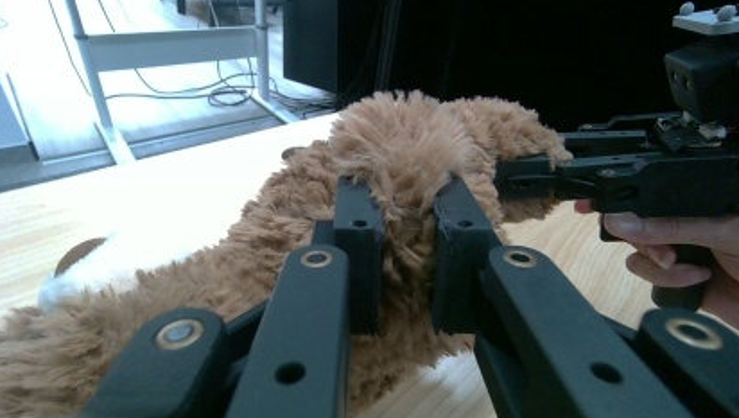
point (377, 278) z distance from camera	0.08 meters.
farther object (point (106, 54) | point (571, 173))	Point (106, 54).
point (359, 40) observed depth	1.80 meters.
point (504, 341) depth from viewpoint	0.07 meters.
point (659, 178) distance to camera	0.17 meters.
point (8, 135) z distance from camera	1.42 meters.
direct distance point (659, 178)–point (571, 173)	0.04 meters.
